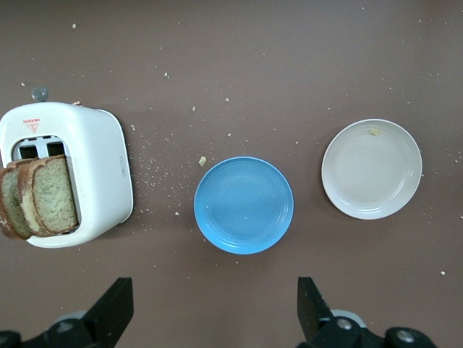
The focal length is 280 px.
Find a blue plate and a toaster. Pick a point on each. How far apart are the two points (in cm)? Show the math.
Blue plate: pixel (243, 199), depth: about 57.1 cm
Toaster: pixel (39, 130), depth: about 40.6 cm
Gap across the image: about 32.4 cm
Depth gap = 57.1 - 40.6 = 16.5 cm
Total distance = sqrt(gap across the image^2 + depth gap^2) = sqrt(32.4^2 + 16.5^2) = 36.4 cm
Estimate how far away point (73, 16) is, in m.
0.541
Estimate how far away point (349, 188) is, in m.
0.563
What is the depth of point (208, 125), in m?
0.561
